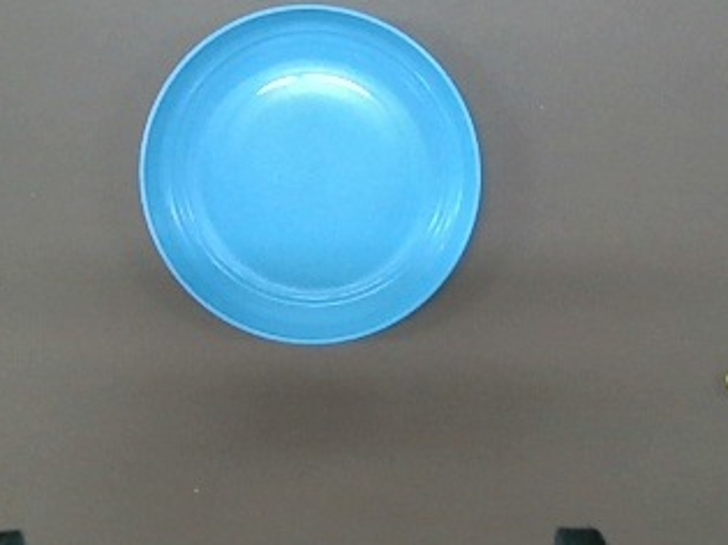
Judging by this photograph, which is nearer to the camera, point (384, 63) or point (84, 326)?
point (384, 63)

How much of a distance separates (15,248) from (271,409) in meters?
0.189

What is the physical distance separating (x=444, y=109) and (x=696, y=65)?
154 millimetres

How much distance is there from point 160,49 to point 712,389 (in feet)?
1.310

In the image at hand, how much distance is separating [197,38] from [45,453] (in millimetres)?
282

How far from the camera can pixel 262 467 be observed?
0.580m

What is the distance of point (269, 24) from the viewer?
0.506 m

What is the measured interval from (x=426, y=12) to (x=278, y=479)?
0.305 metres

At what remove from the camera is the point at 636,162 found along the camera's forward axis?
538mm

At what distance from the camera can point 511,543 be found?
23.22 inches

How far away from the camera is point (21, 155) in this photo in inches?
21.24

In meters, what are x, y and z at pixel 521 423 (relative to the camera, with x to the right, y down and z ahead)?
(0.099, 0.095, 0.573)

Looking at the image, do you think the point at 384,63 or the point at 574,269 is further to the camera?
the point at 574,269

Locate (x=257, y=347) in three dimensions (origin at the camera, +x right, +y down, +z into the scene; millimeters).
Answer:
(-67, 46, 564)

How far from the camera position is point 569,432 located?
0.574 m

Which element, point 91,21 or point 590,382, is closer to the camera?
point 91,21

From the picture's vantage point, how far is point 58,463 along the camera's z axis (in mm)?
580

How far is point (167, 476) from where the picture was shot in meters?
0.582

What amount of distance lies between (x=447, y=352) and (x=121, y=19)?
283 millimetres

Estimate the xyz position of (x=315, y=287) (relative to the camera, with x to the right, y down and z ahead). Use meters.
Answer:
(-0.030, 0.009, 0.546)

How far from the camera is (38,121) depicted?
0.535m
